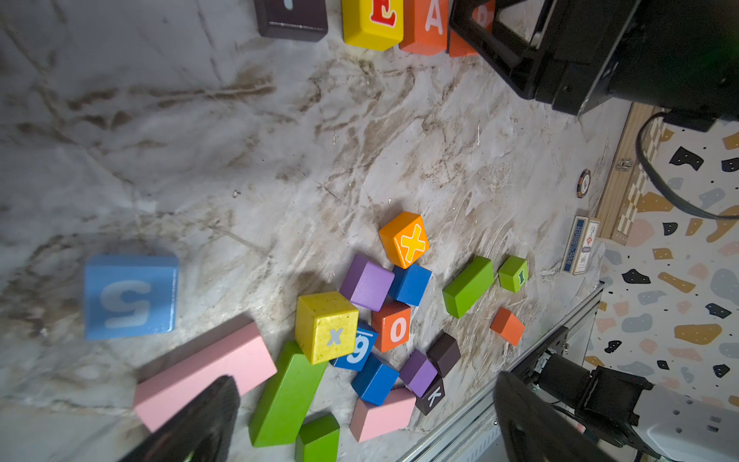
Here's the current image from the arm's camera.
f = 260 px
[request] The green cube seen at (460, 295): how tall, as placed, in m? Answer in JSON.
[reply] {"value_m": 0.017}
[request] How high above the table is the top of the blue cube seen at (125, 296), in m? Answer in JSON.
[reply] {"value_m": 0.016}
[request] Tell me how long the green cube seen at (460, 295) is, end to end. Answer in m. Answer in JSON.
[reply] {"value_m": 0.066}
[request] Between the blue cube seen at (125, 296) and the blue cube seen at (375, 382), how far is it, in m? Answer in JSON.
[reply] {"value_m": 0.170}
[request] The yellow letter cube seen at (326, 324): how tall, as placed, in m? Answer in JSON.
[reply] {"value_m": 0.031}
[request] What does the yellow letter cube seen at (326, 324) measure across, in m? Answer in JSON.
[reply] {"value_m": 0.039}
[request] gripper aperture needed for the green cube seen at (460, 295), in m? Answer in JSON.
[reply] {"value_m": 0.032}
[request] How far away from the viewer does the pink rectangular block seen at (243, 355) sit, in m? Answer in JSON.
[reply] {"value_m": 0.142}
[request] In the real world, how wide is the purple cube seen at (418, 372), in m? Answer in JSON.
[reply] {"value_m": 0.031}
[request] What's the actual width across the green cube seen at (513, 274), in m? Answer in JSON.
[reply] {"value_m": 0.033}
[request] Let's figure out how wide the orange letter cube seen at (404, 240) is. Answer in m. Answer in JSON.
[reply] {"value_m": 0.034}
